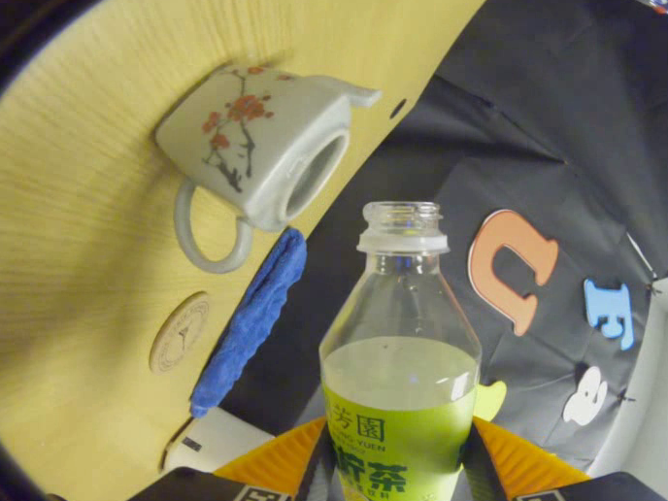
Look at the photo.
**Question:** How far does the camera sit from the round coaster at pixel (180, 333) (metres)?
**Answer:** Approximately 0.277m.

**Question:** depth of the white flowered teapot at pixel (267, 149)
I need it in metres.
**Answer:** The white flowered teapot at pixel (267, 149) sits about 0.097m away.

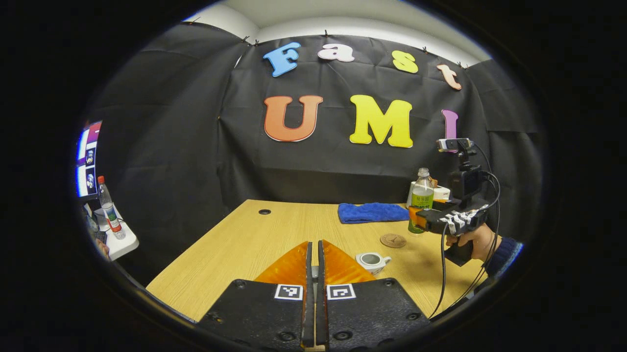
**Question:** How far does the camera sit from the coaster at pixel (393, 239) (metres)?
**Answer:** Approximately 0.421m.

**Question:** depth of the teapot at pixel (372, 261)
I need it in metres.
**Answer:** The teapot at pixel (372, 261) sits about 0.269m away.

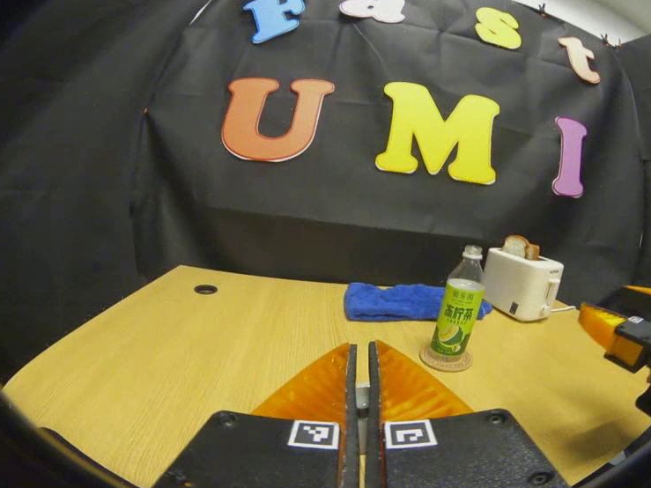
**Question:** How far does the camera sit from the light wooden tabletop at pixel (185, 348) (metres)?
**Answer:** Approximately 0.358m.

**Question:** depth of the surface at (421, 28)
I need it in metres.
**Answer:** The surface at (421, 28) sits about 0.602m away.

